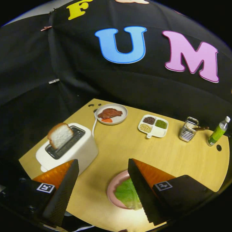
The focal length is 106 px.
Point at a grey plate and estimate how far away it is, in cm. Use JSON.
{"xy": [120, 120], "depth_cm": 58.3}
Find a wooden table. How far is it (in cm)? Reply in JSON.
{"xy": [184, 161], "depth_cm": 33.1}
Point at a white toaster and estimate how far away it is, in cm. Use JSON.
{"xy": [84, 149], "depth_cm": 33.8}
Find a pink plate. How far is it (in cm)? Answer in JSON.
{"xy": [112, 188], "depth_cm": 29.9}
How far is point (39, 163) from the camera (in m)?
0.427
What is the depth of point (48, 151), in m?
0.298
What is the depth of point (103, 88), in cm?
77.5
